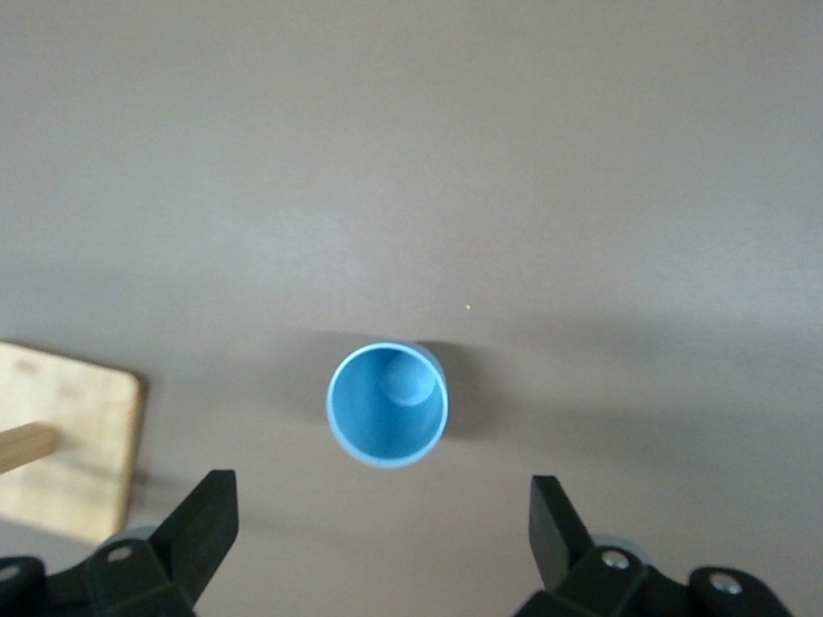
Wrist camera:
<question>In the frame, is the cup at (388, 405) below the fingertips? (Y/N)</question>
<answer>N.</answer>
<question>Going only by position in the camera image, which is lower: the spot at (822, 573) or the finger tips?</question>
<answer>The spot at (822, 573).</answer>
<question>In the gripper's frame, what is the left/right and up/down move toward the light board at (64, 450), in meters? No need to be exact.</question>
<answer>Left by 0.31 m; down by 0.09 m.</answer>
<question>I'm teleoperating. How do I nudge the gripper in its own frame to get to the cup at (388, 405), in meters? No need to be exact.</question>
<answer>Left by 0.01 m; down by 0.04 m; forward by 0.25 m.</answer>
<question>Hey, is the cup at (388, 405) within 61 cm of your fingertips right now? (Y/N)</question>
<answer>Y.</answer>
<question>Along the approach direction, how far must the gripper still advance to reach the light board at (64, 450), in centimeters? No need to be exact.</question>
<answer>28 cm.</answer>
